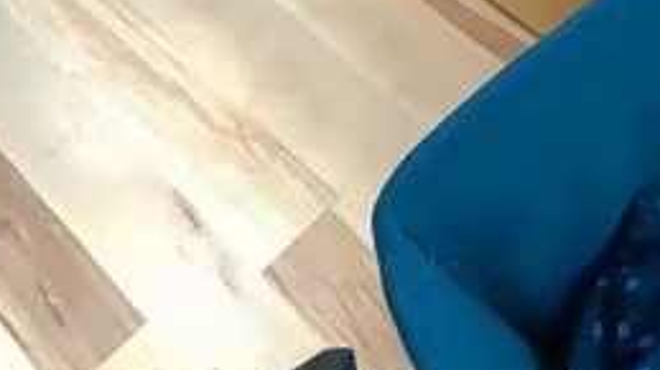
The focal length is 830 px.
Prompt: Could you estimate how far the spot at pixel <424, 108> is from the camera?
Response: 36.2 centimetres

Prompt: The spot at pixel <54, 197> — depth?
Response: 39.9 centimetres

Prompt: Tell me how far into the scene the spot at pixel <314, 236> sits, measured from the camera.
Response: 35.2 centimetres

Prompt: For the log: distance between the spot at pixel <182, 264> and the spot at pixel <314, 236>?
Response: 5.7 centimetres

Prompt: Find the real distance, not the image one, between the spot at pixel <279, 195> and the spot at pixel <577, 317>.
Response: 15.4 centimetres

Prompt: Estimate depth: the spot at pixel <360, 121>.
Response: 36.9 centimetres

